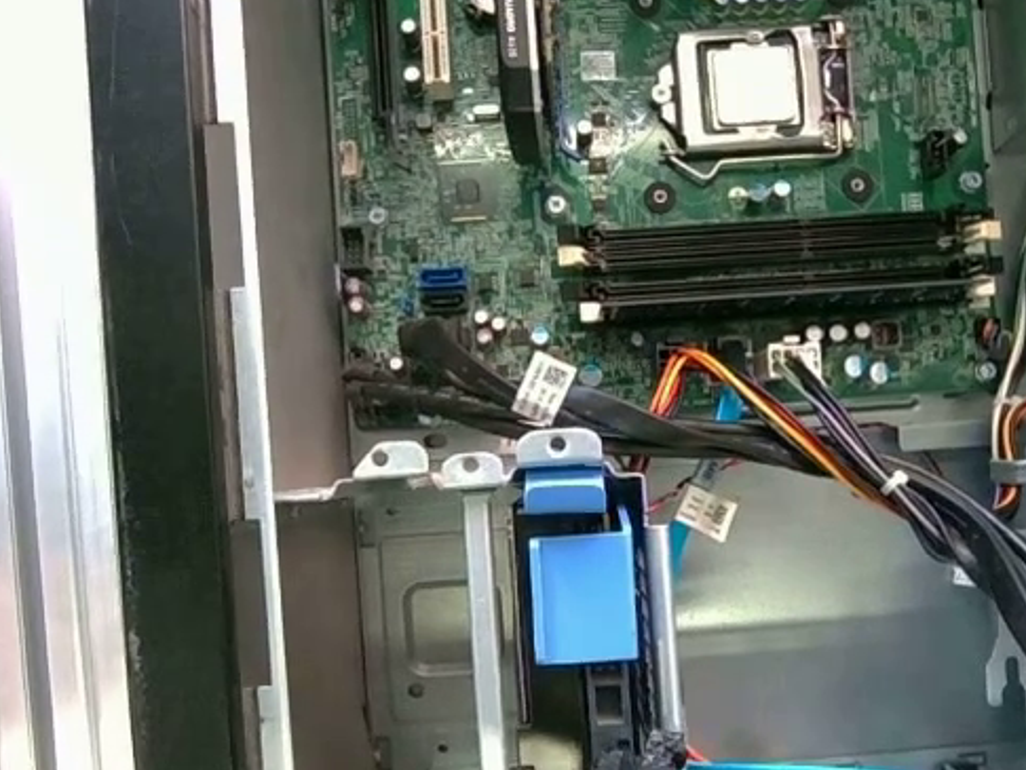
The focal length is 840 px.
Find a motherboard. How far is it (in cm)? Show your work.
Location: (615, 157)
Edges: (336, 175), (984, 175)
Size in pixels = 984 - 336 = 648 px
Real size ~ 24.5 cm
Depth = focal length * real size / size in pixels = 840 * 24.5 / 648 = 31.8 cm
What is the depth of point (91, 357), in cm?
32.4
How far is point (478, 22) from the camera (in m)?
0.310
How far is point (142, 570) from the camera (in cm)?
15.1
